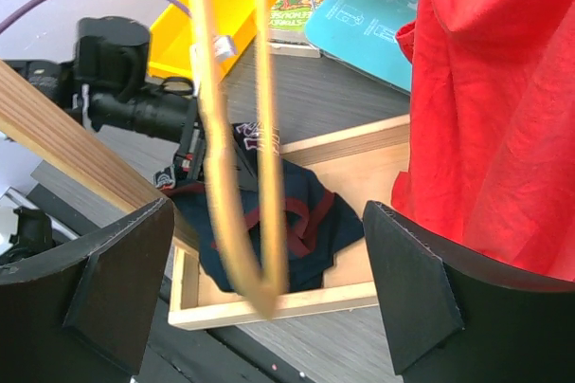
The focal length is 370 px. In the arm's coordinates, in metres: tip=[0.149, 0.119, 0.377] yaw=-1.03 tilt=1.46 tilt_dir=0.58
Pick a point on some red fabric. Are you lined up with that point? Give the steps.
Red fabric: pixel (487, 183)
Spot straight below the gripper: (373, 338)
Offset right in the picture ≈ 0.113 m
Offset up in the picture ≈ 0.063 m
Picture right, in the arm's axes = (cos(yaw), sin(yaw)) = (cos(-1.03), sin(-1.03)) = (0.515, -0.857)
Picture up, in the arm's axes = (-sin(yaw), cos(yaw)) = (0.857, 0.515)
Move = offset right × picture right + offset up × picture up = 0.113 × (0.515, -0.857) + 0.063 × (0.857, 0.515) = (0.112, -0.064) m
Goal = tip + move = (0.149, 0.119) + (0.112, -0.064) = (0.261, 0.055) m
Distance to move = √(0.112² + (-0.064)²) = 0.129 m
Lined up (within 0.02 m)? 0.129 ≥ 0.02, so no
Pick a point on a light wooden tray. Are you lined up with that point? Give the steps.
Light wooden tray: pixel (357, 161)
Spot straight below the gripper: (373, 338)
Offset right in the picture ≈ 0.010 m, ignoring height (the point only appears left of the landing spot because of the viewpoint)
Offset up in the picture ≈ 0.244 m
Picture right, in the arm's axes = (cos(yaw), sin(yaw)) = (cos(-1.03), sin(-1.03)) = (0.515, -0.857)
Picture up, in the arm's axes = (-sin(yaw), cos(yaw)) = (0.857, 0.515)
Move = offset right × picture right + offset up × picture up = 0.010 × (0.515, -0.857) + 0.244 × (0.857, 0.515) = (0.214, 0.117) m
Goal = tip + move = (0.149, 0.119) + (0.214, 0.117) = (0.363, 0.236) m
Distance to move = √(0.214² + 0.117²) = 0.244 m
Lined up (within 0.02 m)? 0.244 ≥ 0.02, so no
